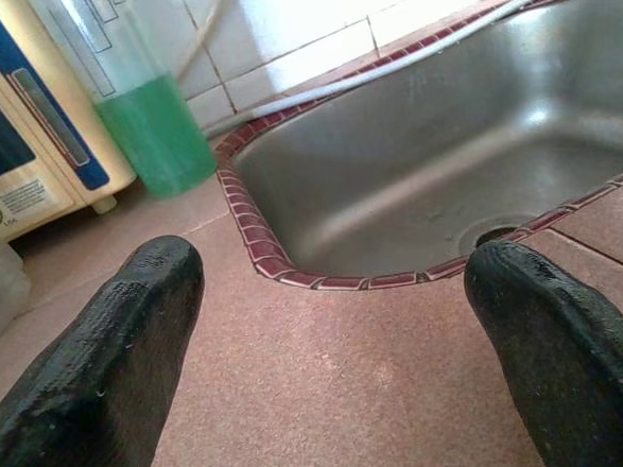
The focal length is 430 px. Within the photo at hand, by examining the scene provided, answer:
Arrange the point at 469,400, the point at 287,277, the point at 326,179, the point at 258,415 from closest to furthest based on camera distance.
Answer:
the point at 469,400 → the point at 258,415 → the point at 287,277 → the point at 326,179

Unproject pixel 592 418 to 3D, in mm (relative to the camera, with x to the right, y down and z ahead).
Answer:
(42, 27, 63)

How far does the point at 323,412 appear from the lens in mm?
127

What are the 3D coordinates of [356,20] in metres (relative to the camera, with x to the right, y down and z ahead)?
(0.054, -0.259, 0.518)

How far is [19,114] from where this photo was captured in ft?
0.961

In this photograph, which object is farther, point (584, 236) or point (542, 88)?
point (542, 88)

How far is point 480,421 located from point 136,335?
0.087 m

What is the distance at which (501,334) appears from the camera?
86 millimetres

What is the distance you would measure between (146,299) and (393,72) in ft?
1.451

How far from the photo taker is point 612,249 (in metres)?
0.136

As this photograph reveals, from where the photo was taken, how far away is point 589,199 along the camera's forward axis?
6.33 inches

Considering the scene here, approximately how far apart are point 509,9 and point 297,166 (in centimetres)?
28.7

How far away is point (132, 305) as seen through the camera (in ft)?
0.235

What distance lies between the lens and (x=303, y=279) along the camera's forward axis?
187 mm

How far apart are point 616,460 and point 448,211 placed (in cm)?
43.3

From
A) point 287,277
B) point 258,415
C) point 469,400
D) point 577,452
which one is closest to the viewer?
point 577,452

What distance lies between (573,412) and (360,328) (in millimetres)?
87

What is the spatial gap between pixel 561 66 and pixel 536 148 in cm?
9.1

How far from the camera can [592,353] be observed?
0.204ft

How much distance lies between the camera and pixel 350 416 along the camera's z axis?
4.84 inches

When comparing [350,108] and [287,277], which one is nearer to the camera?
[287,277]

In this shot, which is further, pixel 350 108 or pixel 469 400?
pixel 350 108

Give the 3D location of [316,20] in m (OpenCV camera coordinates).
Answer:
(0.006, -0.252, 0.504)
